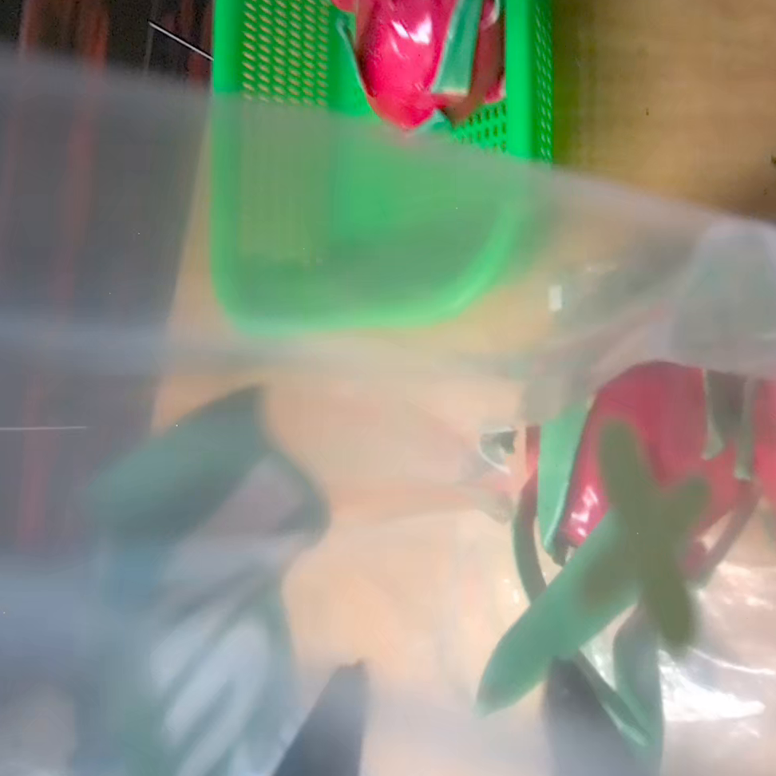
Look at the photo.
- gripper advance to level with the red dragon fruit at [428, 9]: 0.268m
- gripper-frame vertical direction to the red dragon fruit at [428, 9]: Up
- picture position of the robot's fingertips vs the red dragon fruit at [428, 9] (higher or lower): Lower
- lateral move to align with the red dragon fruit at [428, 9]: Left 0.009m
